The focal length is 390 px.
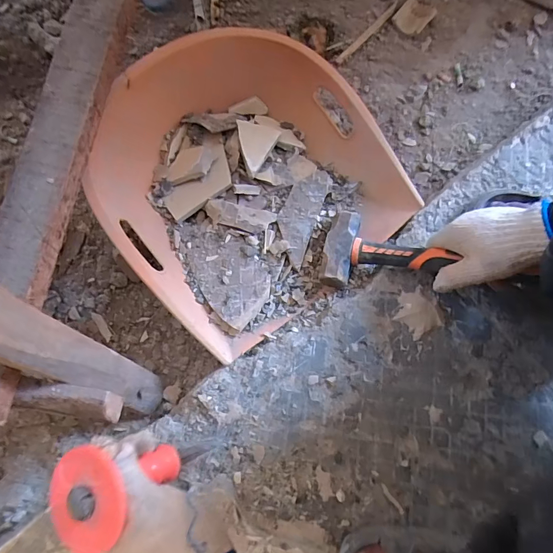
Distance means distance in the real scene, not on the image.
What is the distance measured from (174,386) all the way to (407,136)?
1.894ft

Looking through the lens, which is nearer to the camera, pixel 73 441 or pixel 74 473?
pixel 74 473

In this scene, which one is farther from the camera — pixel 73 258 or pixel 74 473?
pixel 73 258

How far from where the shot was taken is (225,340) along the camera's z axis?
0.525m

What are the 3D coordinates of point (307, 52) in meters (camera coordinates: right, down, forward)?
(0.047, -0.347, 0.594)

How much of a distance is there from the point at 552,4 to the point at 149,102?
78.2 cm

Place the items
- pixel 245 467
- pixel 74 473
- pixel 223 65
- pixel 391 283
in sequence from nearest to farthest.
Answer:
pixel 74 473 < pixel 245 467 < pixel 391 283 < pixel 223 65

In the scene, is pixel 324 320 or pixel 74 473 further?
pixel 324 320

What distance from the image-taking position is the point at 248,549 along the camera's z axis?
1.451 ft

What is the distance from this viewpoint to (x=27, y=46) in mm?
709

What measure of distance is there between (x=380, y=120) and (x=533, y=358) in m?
0.453

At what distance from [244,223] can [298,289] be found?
0.130 meters

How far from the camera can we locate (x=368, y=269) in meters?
0.546

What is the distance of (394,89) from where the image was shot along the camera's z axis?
2.319ft

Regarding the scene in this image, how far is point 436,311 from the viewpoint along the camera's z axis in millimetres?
521

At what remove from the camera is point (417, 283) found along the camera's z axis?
52.9 cm

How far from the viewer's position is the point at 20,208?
1.332 ft

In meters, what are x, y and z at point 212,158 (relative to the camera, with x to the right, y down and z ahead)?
(-0.103, -0.189, 0.610)

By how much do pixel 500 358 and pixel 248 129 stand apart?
49.2 centimetres

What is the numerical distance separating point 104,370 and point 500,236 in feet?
1.549

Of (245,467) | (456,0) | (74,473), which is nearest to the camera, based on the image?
(74,473)

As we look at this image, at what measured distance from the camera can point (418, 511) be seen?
18.34 inches

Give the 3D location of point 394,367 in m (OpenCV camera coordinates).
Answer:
(0.153, 0.118, 0.504)
